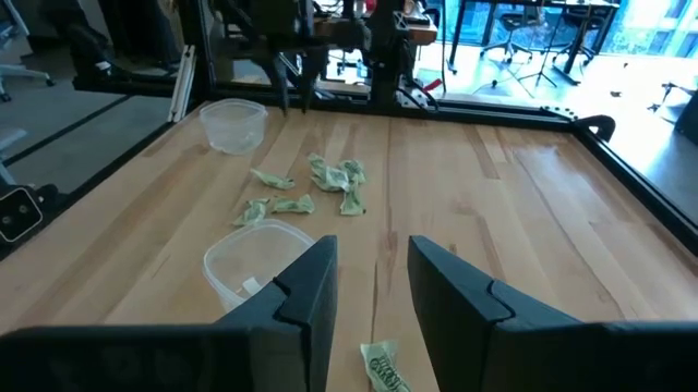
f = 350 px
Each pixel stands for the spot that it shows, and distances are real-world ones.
Give an estimate of the distance between the spot at pixel (665, 139) and the spot at pixel (621, 23).
Answer: 1.73 metres
Am I right that the spot at pixel (665, 139) is closer to the camera than the spot at pixel (621, 23), or not?
Answer: yes
How far away from the viewer does the spot at pixel (236, 190) sit?
Answer: 0.46 metres
